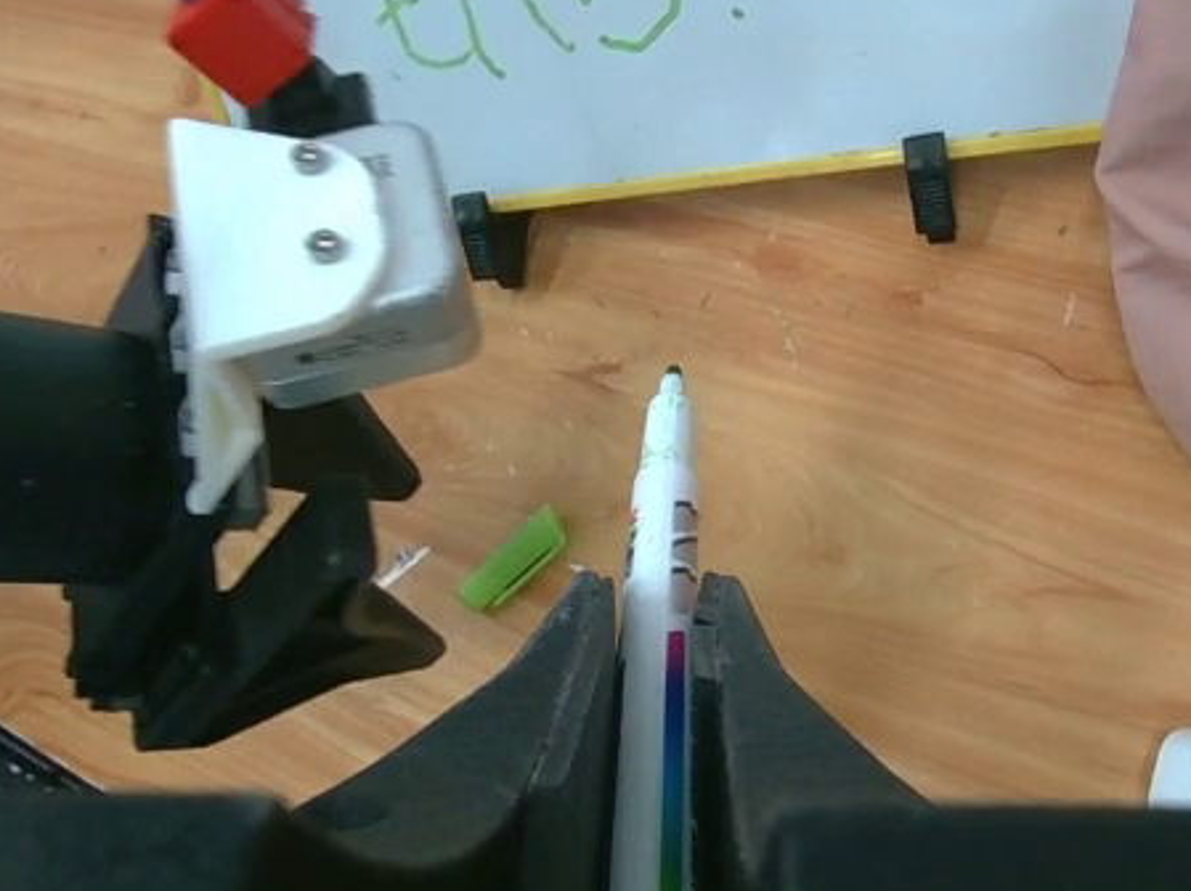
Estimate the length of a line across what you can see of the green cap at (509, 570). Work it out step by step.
Physical span ~ 4.0 cm
Endpoints: (473, 607), (559, 521)
Span in the image = sqrt((559 - 473)**2 + (607 - 521)**2) = 122 px
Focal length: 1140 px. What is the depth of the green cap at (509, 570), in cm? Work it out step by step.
Distance from the camera = focal length * physical span / span in the image = 1140 * 4.0 / 122 = 37.4 cm
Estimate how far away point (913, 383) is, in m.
0.36
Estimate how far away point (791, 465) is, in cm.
36.4
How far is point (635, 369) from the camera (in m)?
0.40
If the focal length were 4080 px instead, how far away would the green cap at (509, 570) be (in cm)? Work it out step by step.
Distance from the camera = focal length * physical span / span in the image = 4080 * 4.0 / 122 = 133.8 cm
